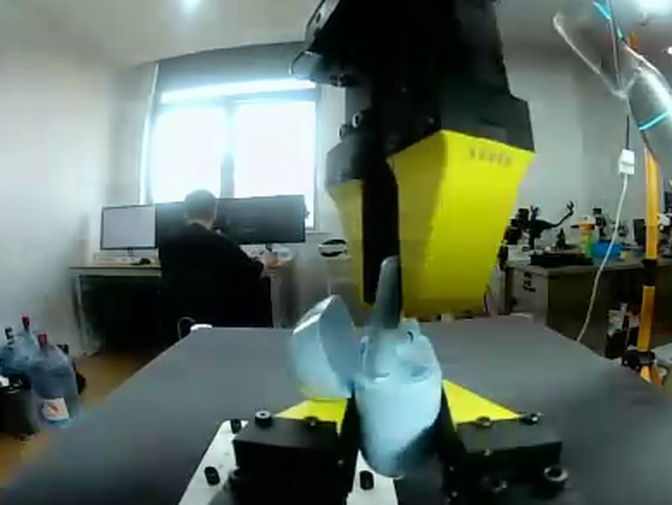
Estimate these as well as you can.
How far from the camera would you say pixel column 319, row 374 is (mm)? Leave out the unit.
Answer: 93
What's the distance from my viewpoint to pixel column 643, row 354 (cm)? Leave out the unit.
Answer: 70.7
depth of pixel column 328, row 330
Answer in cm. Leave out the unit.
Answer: 10.0
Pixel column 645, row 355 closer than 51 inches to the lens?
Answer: yes
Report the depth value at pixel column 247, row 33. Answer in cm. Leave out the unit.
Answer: 250.1
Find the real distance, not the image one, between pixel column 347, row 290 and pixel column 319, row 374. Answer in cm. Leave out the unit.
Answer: 216.1
